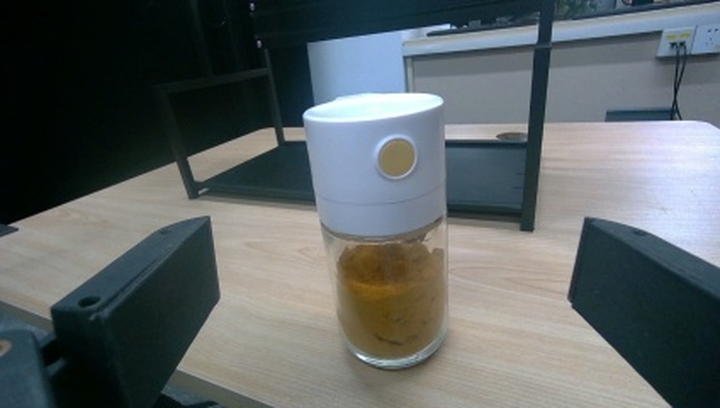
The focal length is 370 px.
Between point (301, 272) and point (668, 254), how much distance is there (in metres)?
0.247

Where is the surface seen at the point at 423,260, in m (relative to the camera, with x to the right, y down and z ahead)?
(0.029, 0.025, 0.165)

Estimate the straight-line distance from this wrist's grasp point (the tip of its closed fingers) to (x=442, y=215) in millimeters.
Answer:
60

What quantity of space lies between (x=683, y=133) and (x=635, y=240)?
58.6 centimetres

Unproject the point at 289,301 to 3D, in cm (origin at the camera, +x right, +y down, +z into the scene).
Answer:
(-4.8, 6.7, 25.7)

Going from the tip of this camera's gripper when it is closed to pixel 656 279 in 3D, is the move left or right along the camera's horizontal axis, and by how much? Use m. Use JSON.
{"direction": "right", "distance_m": 0.048}

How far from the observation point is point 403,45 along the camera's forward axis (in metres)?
1.679

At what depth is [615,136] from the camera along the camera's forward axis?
0.524 m

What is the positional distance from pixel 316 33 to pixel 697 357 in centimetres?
53.8

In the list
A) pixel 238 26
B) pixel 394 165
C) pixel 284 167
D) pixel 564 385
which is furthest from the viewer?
pixel 238 26

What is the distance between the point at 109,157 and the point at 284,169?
1006 millimetres

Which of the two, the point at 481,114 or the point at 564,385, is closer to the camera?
the point at 564,385

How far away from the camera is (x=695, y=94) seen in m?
1.292

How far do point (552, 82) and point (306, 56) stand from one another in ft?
3.510

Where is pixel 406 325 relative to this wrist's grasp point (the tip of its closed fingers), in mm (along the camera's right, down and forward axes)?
(14, 49, 63)

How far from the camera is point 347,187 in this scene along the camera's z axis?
14.9 centimetres

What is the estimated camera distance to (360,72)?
71.28 inches

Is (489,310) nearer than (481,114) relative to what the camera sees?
Yes

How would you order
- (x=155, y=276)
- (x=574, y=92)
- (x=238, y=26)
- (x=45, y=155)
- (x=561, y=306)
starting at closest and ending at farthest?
(x=155, y=276), (x=561, y=306), (x=45, y=155), (x=574, y=92), (x=238, y=26)

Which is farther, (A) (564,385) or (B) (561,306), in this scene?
(B) (561,306)

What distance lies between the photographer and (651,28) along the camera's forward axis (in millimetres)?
1265

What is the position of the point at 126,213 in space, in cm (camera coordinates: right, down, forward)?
(-29.2, 1.0, 46.0)

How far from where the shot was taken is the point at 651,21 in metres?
1.258

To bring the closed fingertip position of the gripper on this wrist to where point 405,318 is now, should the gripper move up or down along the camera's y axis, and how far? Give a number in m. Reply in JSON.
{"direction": "down", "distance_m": 0.045}

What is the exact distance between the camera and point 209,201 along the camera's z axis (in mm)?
465

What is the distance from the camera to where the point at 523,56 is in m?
1.486

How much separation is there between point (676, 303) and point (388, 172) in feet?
0.308
